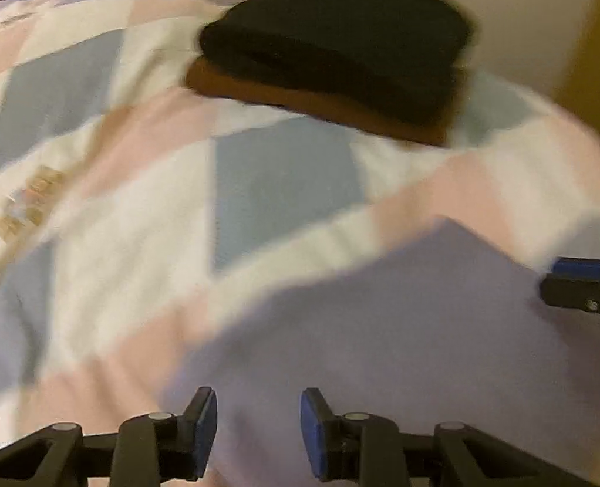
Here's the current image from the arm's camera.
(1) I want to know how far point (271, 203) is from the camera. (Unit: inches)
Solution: roughly 12.4 inches
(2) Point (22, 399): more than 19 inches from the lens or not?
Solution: no
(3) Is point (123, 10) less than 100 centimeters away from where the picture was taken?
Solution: yes
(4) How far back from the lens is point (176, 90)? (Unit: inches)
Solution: roughly 16.4 inches
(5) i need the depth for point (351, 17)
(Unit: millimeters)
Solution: roughly 373 millimeters
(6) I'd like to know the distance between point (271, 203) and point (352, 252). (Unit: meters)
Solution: roughly 0.068 meters
